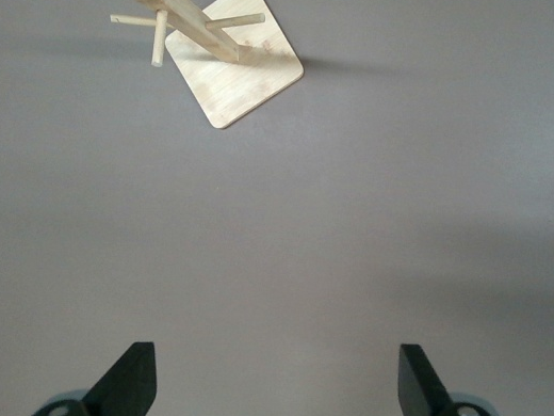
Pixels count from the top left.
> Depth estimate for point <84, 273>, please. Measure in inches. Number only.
28
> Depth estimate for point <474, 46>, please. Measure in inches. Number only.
22
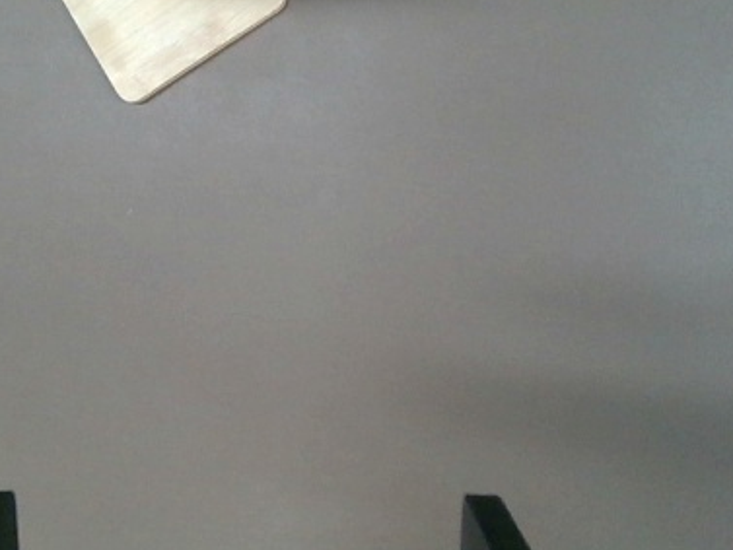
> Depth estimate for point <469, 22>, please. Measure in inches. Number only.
23
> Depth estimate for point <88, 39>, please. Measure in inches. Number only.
23
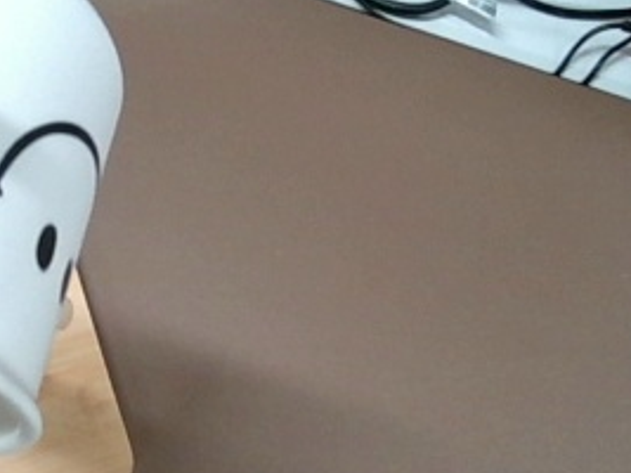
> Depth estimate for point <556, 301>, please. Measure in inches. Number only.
18
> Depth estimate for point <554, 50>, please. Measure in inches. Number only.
21
